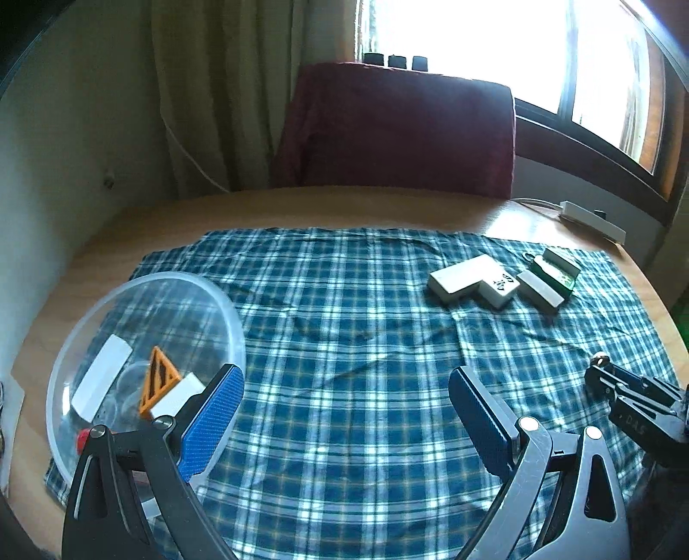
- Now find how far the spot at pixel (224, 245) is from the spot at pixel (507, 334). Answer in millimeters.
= 333
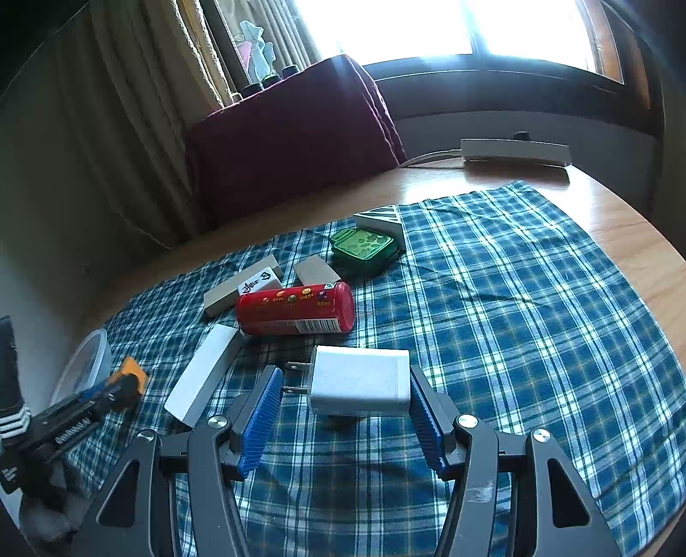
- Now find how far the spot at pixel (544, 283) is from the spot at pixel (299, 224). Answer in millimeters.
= 300
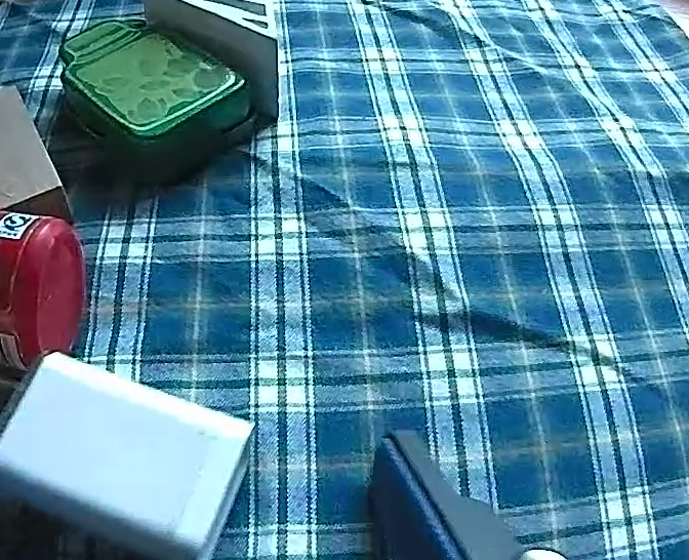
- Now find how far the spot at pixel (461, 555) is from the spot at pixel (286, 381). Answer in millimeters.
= 64
